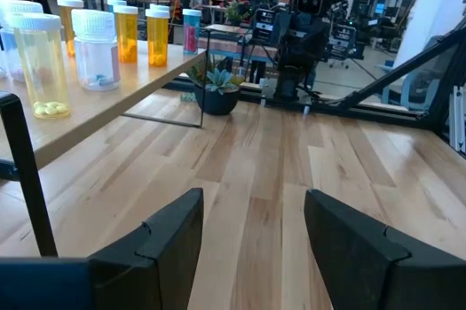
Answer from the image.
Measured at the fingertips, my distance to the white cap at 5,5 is 25.3 cm.
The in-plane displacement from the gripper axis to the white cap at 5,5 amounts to 18.6 cm to the left and 8.8 cm up.
